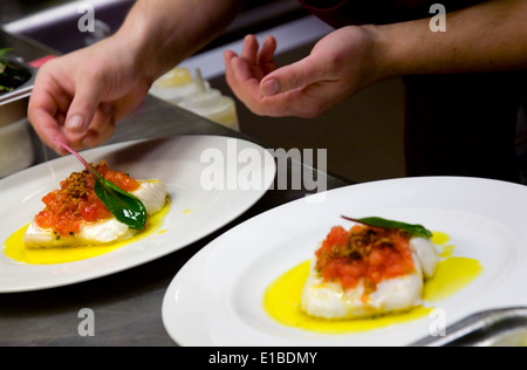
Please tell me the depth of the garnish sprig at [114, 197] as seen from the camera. 30.7 inches
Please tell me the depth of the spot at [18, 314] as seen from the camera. 27.5 inches
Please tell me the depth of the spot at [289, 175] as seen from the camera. 31.9 inches
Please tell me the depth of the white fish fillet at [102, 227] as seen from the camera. 30.0 inches
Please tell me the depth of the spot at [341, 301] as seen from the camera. 24.5 inches
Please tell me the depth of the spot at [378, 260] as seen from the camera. 24.9 inches
